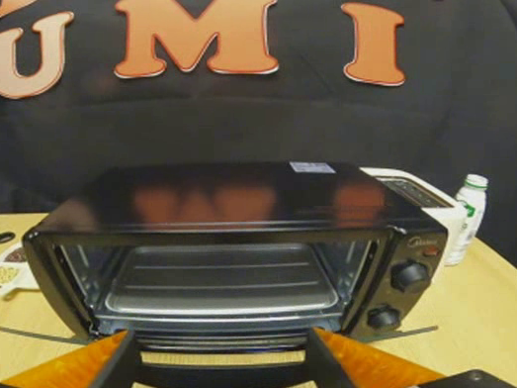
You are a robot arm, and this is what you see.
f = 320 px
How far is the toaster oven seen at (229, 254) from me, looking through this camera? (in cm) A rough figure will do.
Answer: roughly 43 cm
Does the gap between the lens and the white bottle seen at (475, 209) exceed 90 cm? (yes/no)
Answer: no
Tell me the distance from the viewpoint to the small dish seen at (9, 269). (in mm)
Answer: roughly 434 mm
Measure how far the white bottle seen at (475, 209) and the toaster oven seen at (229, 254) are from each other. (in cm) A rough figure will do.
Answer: roughly 41 cm
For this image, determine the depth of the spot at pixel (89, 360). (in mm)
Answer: roughly 101 mm
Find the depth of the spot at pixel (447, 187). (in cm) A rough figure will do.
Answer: roughly 88 cm
